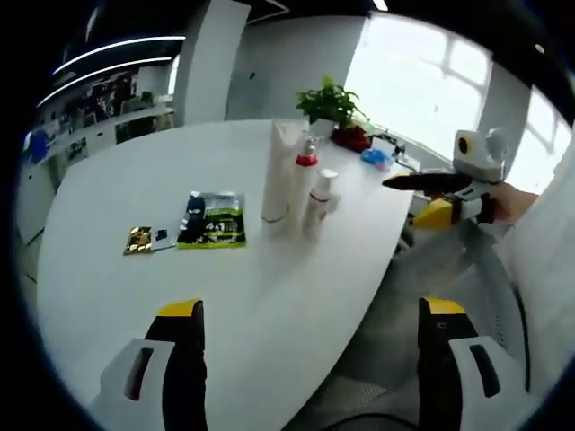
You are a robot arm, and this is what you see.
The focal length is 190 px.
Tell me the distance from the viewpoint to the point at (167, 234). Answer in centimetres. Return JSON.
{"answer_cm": 25.3}
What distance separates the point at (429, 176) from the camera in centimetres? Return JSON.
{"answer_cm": 23.8}
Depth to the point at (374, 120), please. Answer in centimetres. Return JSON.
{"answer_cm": 200.7}
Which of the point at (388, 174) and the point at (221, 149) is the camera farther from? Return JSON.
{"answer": "point at (388, 174)"}
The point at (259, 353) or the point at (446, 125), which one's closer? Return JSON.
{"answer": "point at (259, 353)"}
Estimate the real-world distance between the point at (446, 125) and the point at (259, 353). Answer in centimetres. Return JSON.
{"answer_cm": 249.6}
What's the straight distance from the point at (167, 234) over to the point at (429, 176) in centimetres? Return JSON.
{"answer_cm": 42.4}
